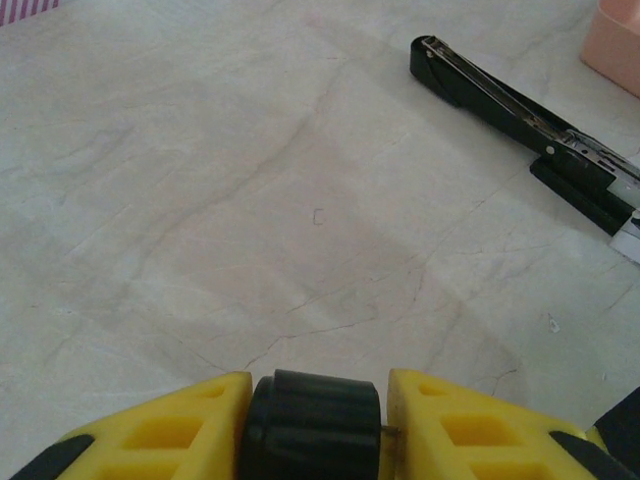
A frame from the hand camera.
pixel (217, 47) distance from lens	15.3 inches
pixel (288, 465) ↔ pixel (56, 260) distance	11.2 inches
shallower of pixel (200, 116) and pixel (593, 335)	pixel (593, 335)
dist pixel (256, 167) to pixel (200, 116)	3.2 inches
